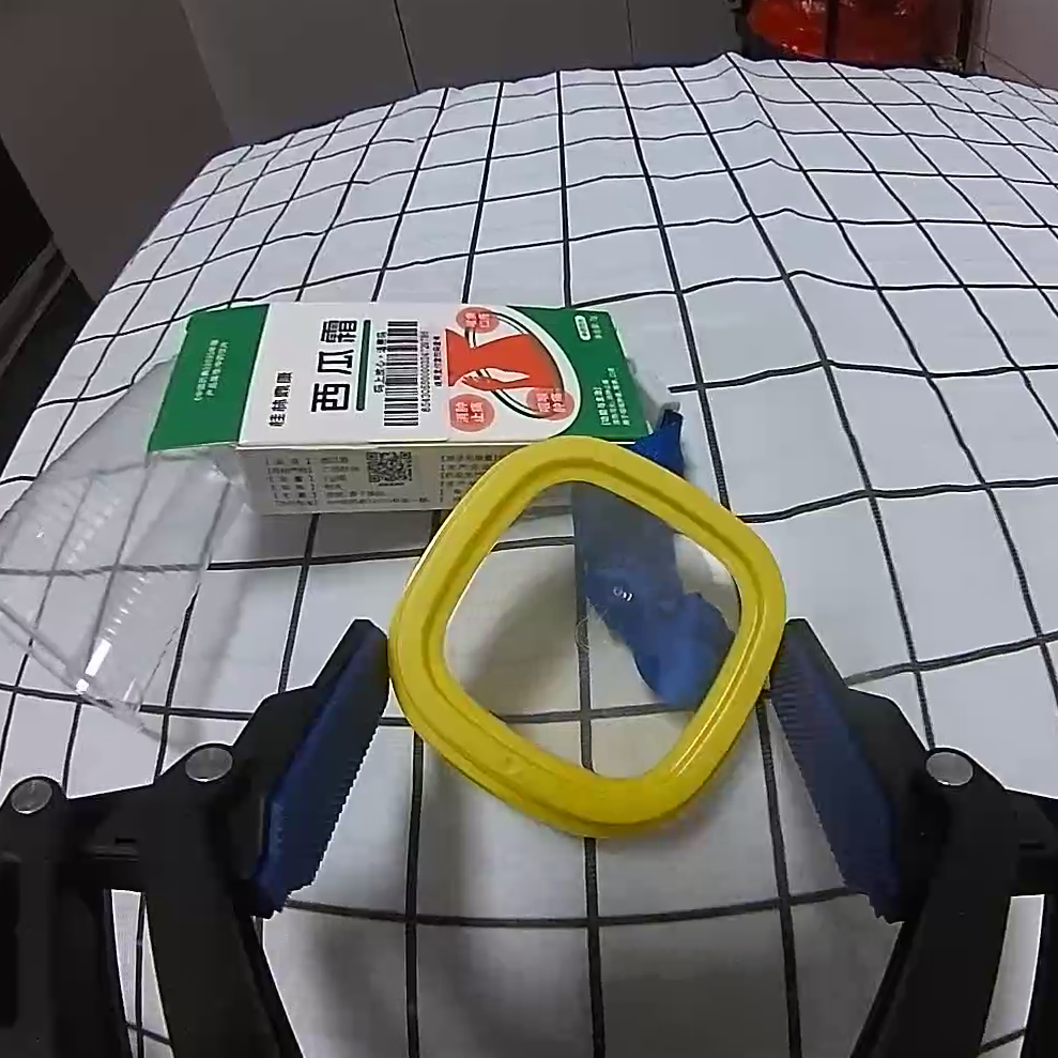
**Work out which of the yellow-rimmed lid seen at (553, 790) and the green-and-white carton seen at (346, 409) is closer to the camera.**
The yellow-rimmed lid.

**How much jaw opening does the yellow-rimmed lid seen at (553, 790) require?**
~6.5 cm.

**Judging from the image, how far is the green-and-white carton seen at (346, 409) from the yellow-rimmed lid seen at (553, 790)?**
~9.1 cm.

